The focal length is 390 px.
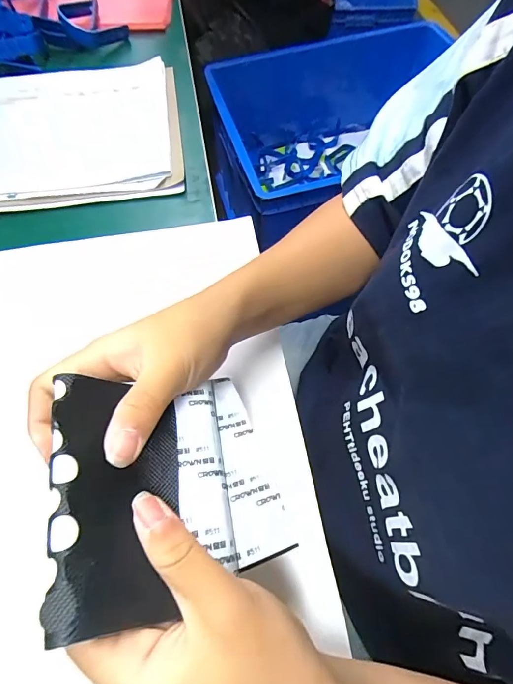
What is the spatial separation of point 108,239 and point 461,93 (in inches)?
11.95

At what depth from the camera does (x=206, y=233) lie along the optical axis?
1.257 feet

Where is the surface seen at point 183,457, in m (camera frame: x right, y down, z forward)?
(-0.036, 0.056, 0.193)

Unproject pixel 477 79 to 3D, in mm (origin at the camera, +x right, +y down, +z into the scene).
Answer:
(110, -131, 192)

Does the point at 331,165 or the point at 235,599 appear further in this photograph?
the point at 331,165

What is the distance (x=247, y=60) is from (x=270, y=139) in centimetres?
22.9

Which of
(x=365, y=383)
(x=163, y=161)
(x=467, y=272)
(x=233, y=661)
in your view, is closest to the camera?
(x=233, y=661)

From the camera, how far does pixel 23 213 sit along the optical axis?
1.226 ft

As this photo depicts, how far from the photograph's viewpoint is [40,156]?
519 mm

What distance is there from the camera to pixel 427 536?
0.733 ft

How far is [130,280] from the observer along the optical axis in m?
0.405

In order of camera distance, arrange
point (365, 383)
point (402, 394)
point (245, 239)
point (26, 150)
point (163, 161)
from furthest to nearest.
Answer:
1. point (163, 161)
2. point (26, 150)
3. point (245, 239)
4. point (365, 383)
5. point (402, 394)

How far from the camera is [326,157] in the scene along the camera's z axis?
0.976 metres

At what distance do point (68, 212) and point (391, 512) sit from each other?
0.384m

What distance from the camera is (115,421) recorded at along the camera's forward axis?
0.552ft

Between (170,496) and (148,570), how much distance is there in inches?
1.19

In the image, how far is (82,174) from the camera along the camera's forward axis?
56.4 cm

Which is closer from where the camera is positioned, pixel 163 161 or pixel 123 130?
pixel 123 130

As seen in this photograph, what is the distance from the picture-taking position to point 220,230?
38.3 centimetres

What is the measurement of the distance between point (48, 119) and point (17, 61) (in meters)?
0.086

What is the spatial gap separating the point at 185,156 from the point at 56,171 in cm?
26.4

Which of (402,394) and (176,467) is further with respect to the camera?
(402,394)

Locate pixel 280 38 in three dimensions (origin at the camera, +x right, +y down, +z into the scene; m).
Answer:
(0.056, -0.722, 0.883)
